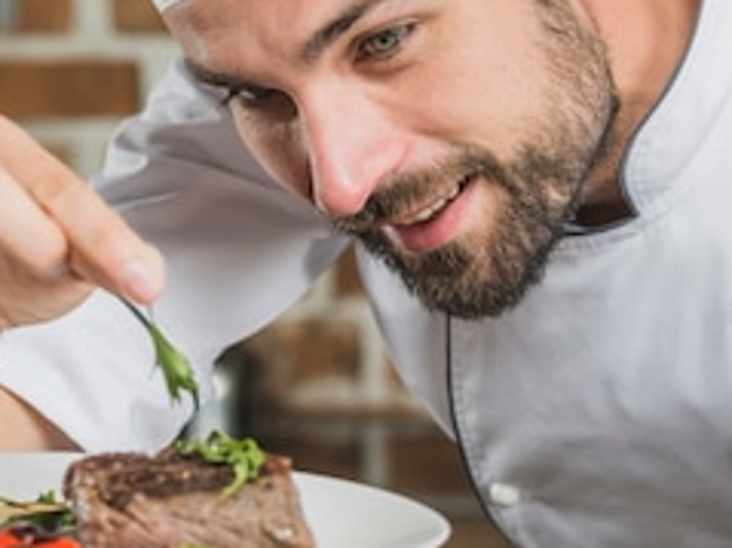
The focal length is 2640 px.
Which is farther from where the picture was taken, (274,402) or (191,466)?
(274,402)

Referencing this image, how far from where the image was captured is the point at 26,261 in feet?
3.71

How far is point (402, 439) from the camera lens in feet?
8.29

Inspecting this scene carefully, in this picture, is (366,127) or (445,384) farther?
(445,384)

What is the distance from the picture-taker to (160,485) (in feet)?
3.54

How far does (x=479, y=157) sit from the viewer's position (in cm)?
131

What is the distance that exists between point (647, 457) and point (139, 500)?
0.49m

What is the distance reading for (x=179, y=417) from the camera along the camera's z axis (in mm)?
1611

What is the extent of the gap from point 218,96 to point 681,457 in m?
0.33

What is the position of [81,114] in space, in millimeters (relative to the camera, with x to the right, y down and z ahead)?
(-287, -160, 2657)

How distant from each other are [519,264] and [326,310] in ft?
4.36

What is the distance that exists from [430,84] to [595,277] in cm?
22

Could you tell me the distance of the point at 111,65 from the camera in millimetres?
2651

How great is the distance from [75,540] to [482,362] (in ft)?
1.56

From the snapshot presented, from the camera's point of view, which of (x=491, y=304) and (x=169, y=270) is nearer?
(x=491, y=304)

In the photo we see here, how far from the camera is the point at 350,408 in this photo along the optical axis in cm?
267

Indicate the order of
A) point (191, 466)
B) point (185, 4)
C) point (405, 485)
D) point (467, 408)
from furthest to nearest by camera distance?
point (405, 485) > point (467, 408) > point (185, 4) > point (191, 466)

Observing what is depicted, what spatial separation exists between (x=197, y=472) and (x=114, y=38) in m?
1.61

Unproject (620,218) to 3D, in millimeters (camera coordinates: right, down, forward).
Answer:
(143, -31, 1479)

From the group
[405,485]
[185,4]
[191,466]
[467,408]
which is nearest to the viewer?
[191,466]

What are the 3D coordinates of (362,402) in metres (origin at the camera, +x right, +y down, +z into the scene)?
(0.00, 0.13, 2.67)

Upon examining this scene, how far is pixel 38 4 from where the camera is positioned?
266 cm

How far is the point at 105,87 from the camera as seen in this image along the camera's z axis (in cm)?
265
